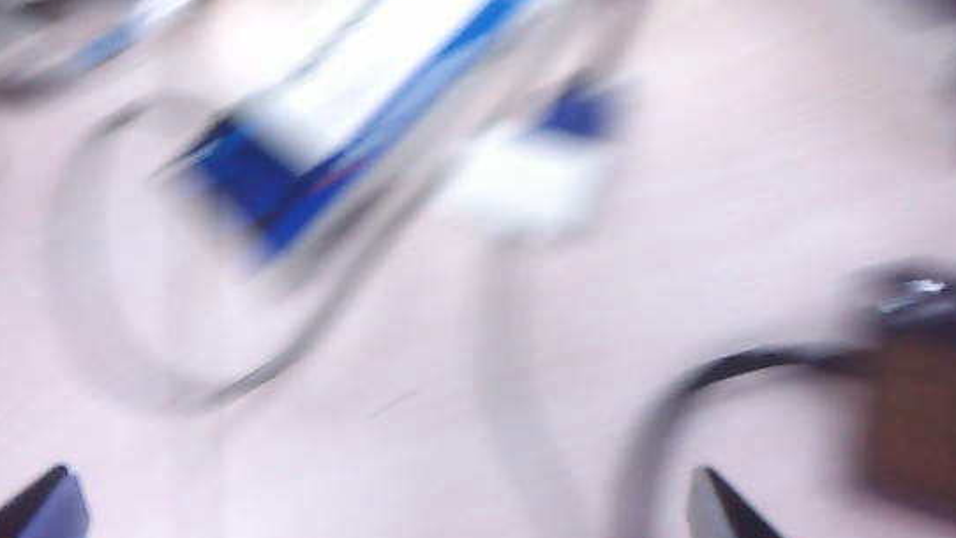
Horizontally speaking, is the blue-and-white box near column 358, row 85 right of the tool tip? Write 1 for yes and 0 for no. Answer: 0
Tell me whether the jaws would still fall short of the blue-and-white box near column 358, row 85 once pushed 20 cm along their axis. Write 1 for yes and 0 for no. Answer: 1
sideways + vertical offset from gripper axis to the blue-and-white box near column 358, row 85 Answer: left by 4.2 cm, down by 7.7 cm
